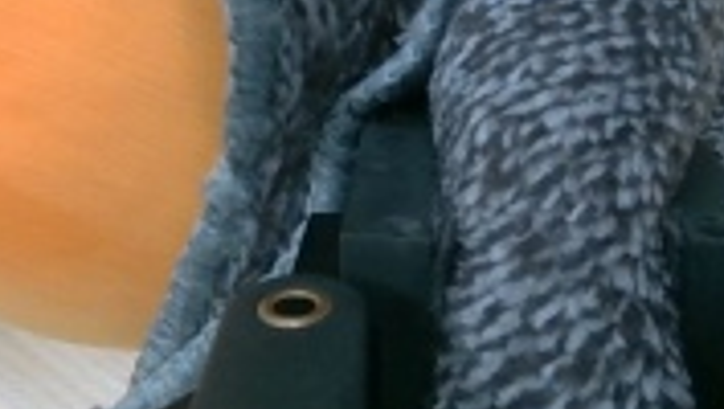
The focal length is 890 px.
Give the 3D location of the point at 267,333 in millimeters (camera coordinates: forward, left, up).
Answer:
(70, 7, -10)

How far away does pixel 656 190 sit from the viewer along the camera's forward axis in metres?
0.074

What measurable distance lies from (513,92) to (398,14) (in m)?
0.020

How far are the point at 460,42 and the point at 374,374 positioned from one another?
0.031 m

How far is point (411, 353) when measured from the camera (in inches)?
2.94

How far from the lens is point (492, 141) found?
2.97 inches

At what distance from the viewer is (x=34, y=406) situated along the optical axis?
0.181 meters

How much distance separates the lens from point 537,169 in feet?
0.239

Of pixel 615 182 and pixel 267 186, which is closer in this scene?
pixel 615 182

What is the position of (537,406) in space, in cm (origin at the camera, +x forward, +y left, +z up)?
(6.8, -1.3, -1.5)

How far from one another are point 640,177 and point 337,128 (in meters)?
0.032

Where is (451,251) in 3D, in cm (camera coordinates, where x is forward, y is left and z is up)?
(7.6, -0.8, -0.4)

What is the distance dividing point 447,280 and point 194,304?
0.124 feet

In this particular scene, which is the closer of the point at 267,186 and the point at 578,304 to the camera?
the point at 578,304

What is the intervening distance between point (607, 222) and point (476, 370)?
16mm

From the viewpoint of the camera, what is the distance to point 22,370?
18.4cm

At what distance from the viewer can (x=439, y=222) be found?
7.7 cm

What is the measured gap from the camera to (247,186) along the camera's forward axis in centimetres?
9.3

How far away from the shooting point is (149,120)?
103 millimetres

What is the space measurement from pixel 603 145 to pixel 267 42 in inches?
1.33
